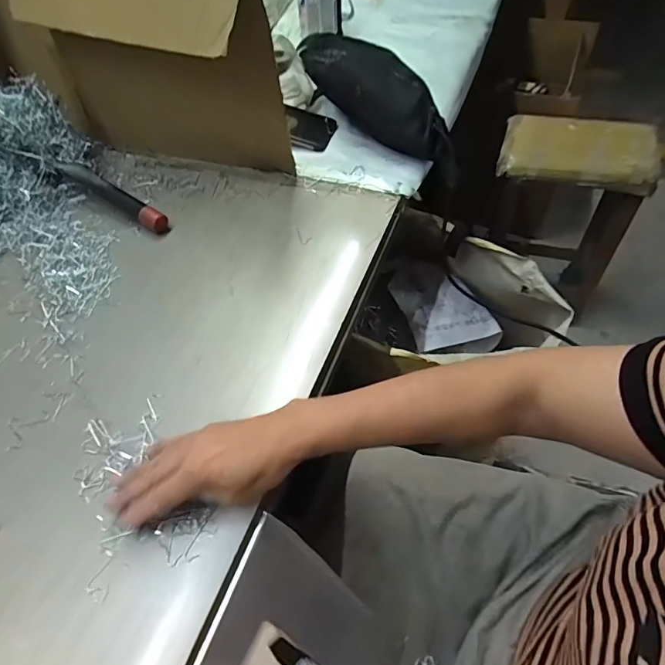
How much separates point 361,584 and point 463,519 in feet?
0.470

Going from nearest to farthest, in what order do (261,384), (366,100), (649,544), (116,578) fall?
1. (649,544)
2. (116,578)
3. (261,384)
4. (366,100)

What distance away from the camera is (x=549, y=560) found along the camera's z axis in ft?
1.433

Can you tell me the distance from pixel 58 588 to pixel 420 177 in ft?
2.060

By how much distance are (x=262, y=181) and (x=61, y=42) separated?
13.08 inches

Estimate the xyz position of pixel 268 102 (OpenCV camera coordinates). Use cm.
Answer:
(-7.7, -27.6, 53.4)

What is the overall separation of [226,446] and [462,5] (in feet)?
4.032

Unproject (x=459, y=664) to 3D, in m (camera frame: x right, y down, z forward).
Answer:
(0.116, 0.303, 0.403)

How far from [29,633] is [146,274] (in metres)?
0.374

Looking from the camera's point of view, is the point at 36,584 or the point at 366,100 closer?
the point at 36,584

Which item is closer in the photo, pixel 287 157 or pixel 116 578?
pixel 116 578

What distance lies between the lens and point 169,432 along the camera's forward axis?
1.405 ft

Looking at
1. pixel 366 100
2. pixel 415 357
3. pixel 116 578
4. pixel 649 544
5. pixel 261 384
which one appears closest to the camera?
pixel 649 544

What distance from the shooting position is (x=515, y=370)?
364mm

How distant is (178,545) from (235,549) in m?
0.047

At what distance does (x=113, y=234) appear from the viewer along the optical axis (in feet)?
1.959

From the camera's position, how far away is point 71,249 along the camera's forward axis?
0.578 metres

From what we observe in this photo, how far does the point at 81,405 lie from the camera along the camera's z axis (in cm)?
44.9

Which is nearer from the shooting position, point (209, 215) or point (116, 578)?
point (116, 578)

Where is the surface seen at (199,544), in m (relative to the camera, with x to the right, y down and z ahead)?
(-0.110, 0.175, 0.362)

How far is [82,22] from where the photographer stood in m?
0.525

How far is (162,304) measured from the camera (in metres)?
0.524

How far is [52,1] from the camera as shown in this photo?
523 mm
